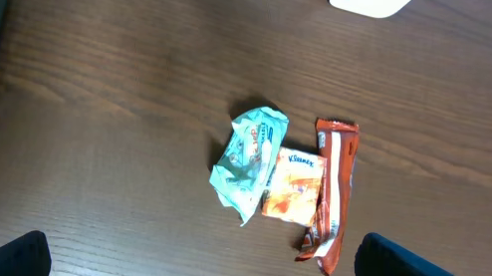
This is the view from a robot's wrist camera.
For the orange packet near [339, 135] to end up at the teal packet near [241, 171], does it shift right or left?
left
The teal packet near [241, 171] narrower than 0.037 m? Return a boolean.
false
